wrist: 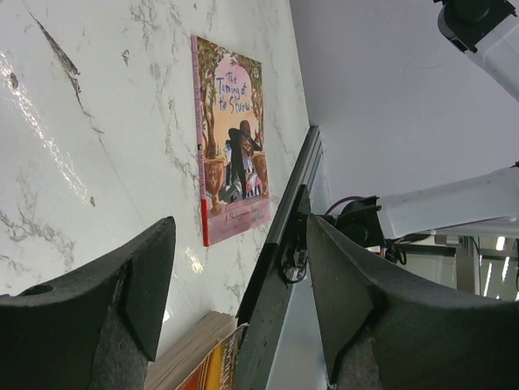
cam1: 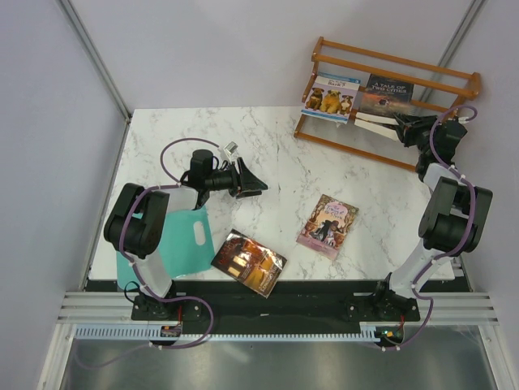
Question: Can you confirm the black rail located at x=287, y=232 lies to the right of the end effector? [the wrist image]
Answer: Yes.

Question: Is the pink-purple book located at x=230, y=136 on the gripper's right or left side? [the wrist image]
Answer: Left.

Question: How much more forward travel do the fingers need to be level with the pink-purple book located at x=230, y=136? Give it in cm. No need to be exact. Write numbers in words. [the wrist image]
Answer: Nineteen centimetres.

